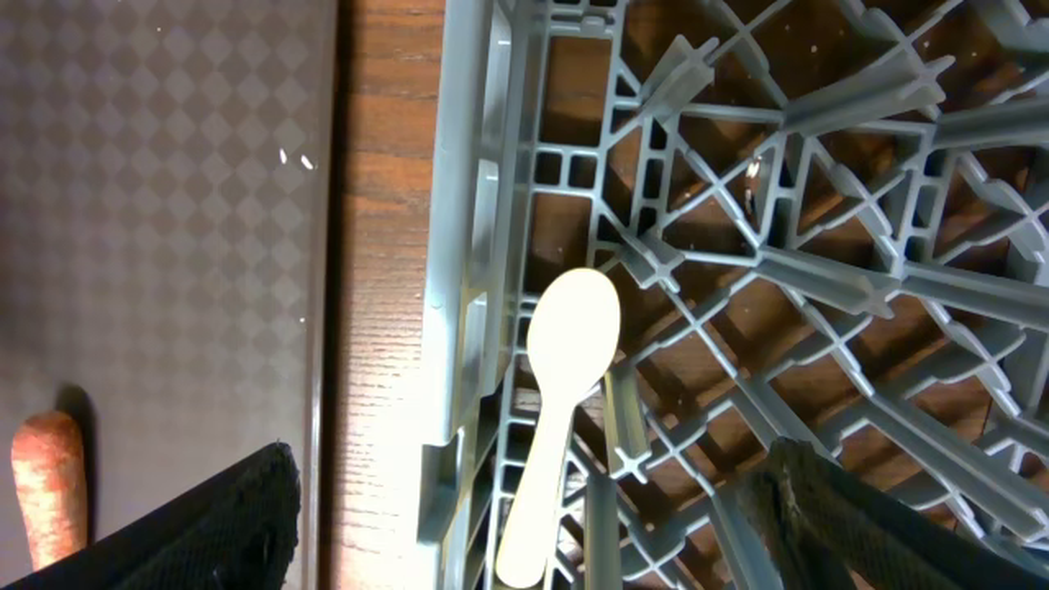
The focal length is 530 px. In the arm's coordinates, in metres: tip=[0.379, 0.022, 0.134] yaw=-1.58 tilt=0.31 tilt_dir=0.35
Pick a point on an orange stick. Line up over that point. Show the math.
Orange stick: pixel (49, 443)
Where the gripper would land: (552, 346)
Gap right in the image ≈ -0.244 m
Gap up in the image ≈ -0.062 m
Image right, in the arm's axes = (cos(yaw), sin(yaw)) = (cos(-1.58), sin(-1.58)) = (-0.009, -1.000)
Image up, in the arm's axes = (-sin(yaw), cos(yaw)) = (1.000, -0.009)
Move = gap right × image right + gap up × image up = -0.244 × (-0.009, -1.000) + (-0.062) × (1.000, -0.009) = (-0.060, 0.245) m
New position = tip + move = (0.379, 0.022) + (-0.060, 0.245) = (0.319, 0.267) m
Distance to move = √((-0.060)² + 0.245²) = 0.252 m
Lined up to begin with (within 0.02 m)? 0.252 ≥ 0.02, so no
